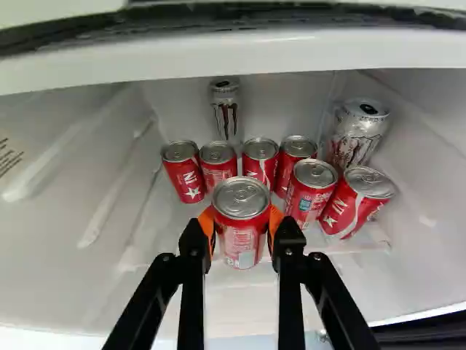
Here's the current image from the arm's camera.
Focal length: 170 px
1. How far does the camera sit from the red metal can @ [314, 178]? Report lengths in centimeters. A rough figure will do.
22 cm
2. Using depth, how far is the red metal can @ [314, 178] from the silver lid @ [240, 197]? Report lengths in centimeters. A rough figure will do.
11 cm
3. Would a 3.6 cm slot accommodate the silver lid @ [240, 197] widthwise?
No
